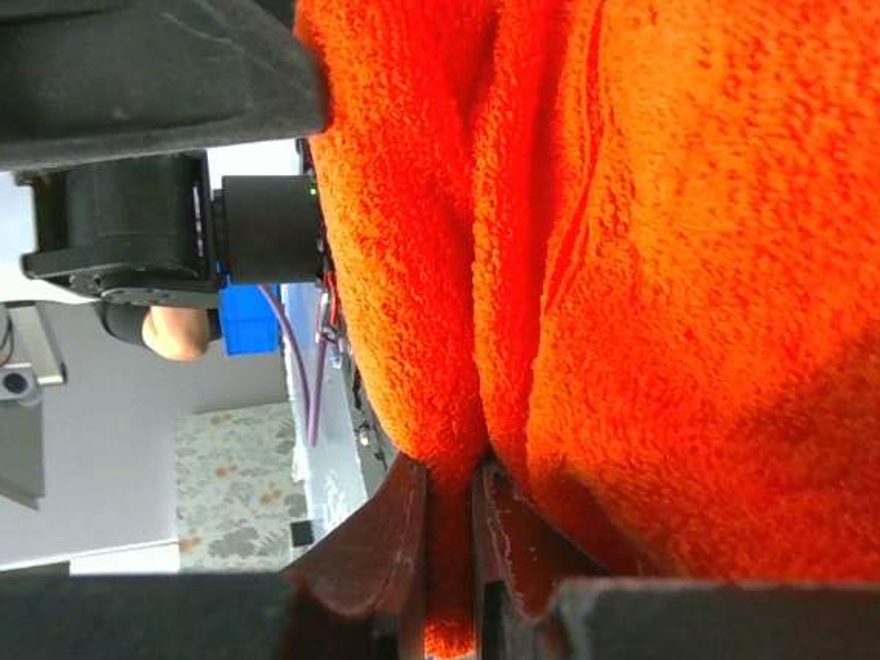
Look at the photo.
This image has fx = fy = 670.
* **fingertip distance (the orange towel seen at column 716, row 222):** 83 mm
